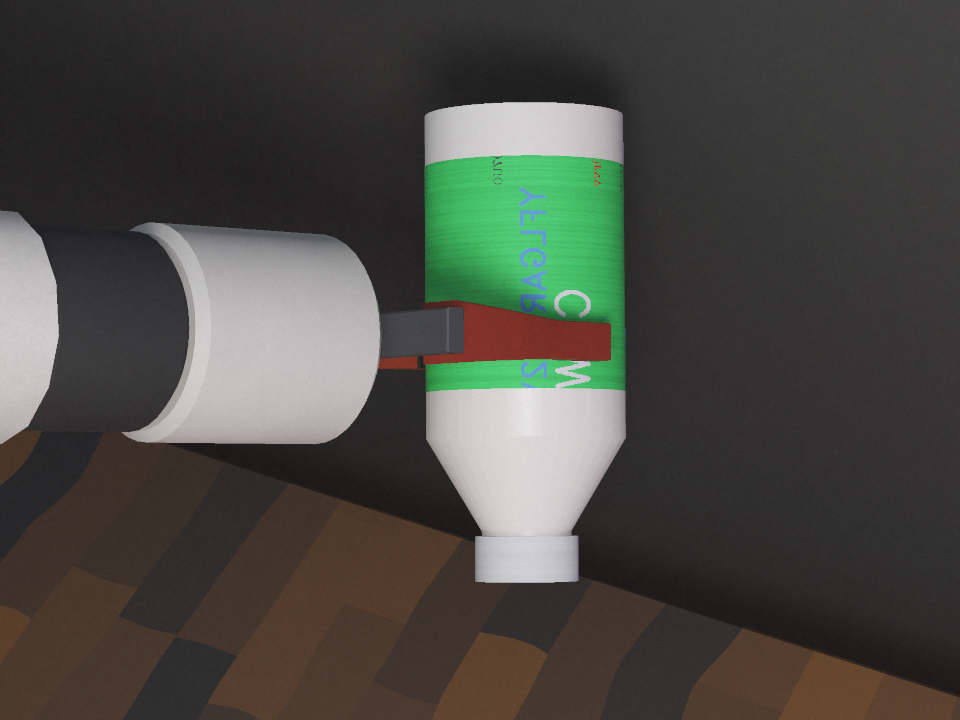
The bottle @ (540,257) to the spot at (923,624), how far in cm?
29.2 cm
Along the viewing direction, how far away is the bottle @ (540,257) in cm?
78.3 cm
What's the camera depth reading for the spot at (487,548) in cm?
79.8 cm
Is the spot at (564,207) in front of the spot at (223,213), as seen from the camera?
yes
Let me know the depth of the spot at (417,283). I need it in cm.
100.6 cm
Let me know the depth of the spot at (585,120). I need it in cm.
79.0 cm
